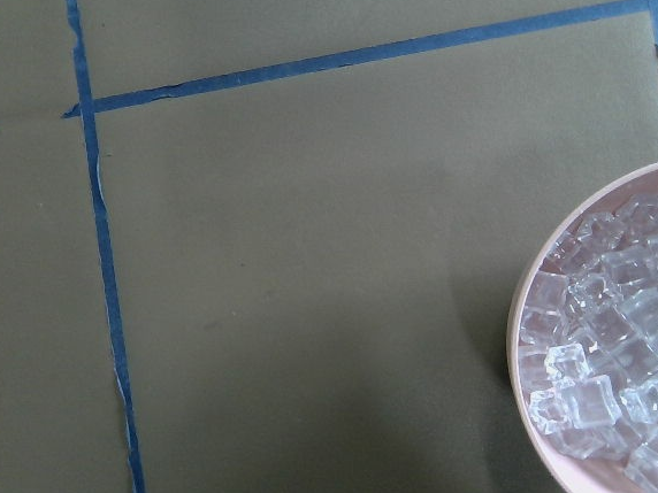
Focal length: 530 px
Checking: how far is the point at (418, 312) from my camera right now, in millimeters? Roughly 371 mm
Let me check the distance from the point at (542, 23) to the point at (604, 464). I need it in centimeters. Roughly 28.6 cm
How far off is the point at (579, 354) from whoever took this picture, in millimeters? Roughly 304 mm
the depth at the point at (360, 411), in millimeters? Roughly 372 mm
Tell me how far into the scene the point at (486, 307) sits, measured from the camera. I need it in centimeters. Roughly 36.8 cm
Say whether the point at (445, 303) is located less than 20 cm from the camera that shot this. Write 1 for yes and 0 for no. 0
